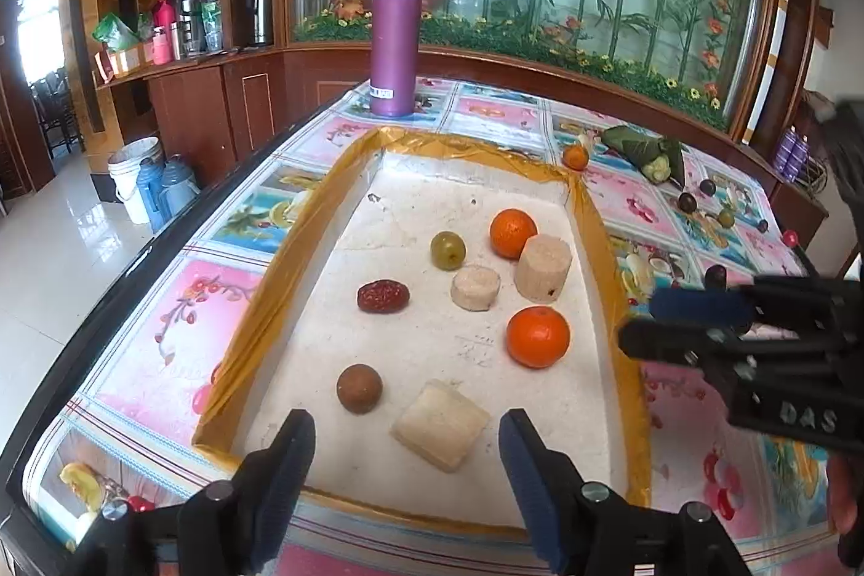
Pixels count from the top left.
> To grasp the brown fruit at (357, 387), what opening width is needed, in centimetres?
2.1
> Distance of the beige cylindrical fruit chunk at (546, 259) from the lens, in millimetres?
221
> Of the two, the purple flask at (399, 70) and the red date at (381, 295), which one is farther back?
purple flask
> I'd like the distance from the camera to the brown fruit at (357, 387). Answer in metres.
0.165
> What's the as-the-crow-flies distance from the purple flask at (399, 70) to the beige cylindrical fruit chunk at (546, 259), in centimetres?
35.5
